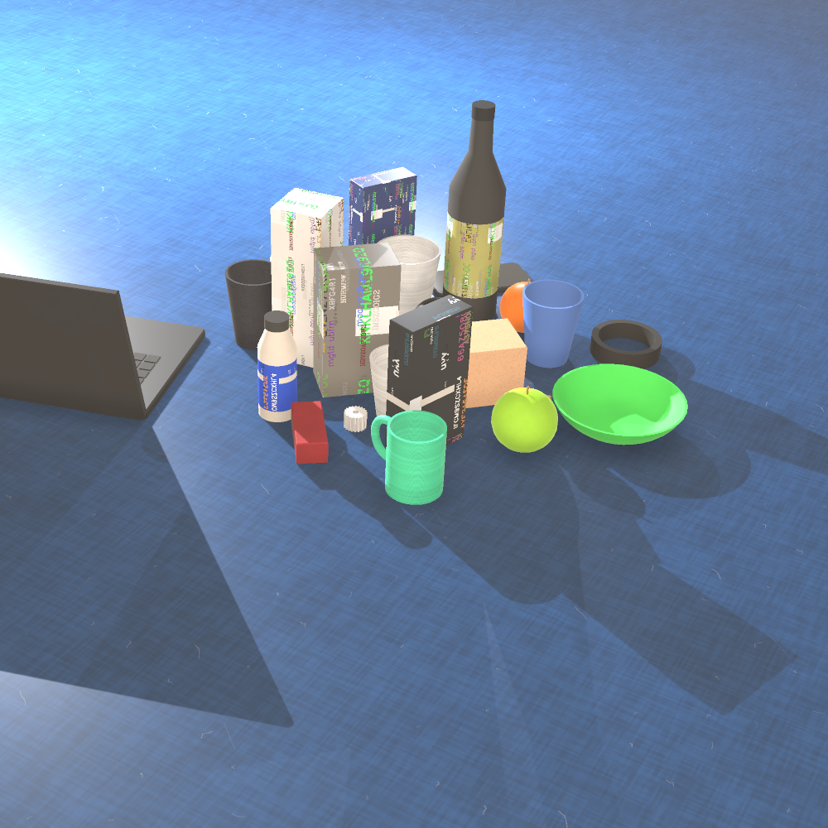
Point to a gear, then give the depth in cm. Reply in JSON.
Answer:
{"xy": [355, 419], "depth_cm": 168.7}

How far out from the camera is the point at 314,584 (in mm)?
1457

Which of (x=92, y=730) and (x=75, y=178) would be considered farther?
(x=75, y=178)

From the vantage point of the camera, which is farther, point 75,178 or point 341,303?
point 75,178

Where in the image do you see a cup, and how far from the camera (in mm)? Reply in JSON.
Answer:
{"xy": [550, 320], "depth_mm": 1795}

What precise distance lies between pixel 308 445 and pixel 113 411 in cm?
25.6

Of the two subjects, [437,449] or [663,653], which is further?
[437,449]

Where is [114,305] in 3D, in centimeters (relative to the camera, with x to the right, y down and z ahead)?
(-33.2, -12.0, 155.8)

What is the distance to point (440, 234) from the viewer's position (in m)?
2.165

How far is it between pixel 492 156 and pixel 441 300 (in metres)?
0.310

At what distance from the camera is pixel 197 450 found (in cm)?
165.2

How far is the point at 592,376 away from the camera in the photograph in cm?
177.6

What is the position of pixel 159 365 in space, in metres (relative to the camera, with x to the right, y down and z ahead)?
(-0.323, -0.061, 1.784)

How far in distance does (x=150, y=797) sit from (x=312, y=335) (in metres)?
0.730

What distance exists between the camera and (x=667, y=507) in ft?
5.235

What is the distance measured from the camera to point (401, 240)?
1930 mm

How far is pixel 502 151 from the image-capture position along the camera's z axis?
2.456 meters

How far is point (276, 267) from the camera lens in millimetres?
1760

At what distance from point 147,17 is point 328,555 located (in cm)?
185.2
